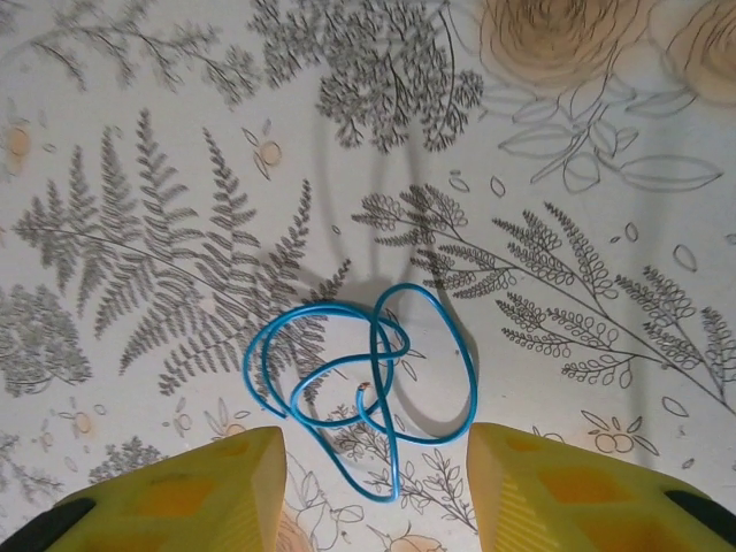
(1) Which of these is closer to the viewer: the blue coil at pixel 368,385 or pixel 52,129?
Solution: blue coil at pixel 368,385
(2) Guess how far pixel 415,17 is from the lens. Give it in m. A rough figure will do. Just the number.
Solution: 0.12
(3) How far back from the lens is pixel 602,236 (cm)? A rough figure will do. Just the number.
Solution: 11
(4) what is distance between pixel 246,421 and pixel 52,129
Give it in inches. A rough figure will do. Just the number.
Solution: 6
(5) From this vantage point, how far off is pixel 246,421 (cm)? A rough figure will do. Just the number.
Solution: 16
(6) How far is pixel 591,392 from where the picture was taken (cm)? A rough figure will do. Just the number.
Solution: 12
